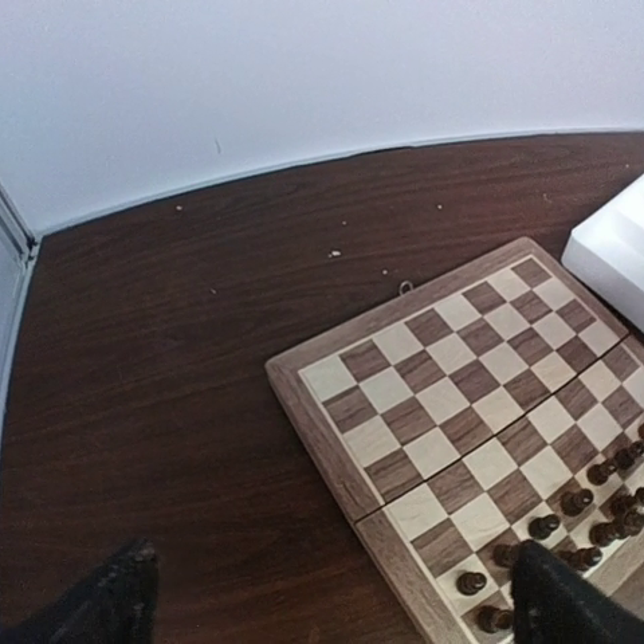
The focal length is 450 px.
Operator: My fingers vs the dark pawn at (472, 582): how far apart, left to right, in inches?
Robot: 3.2in right
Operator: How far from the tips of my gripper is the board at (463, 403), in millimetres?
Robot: 245mm
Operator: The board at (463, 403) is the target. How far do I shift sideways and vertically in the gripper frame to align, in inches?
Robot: 3.7in right / 3.6in down
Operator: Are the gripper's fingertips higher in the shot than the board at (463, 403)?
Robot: no
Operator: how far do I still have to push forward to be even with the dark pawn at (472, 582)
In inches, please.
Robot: 3.4in
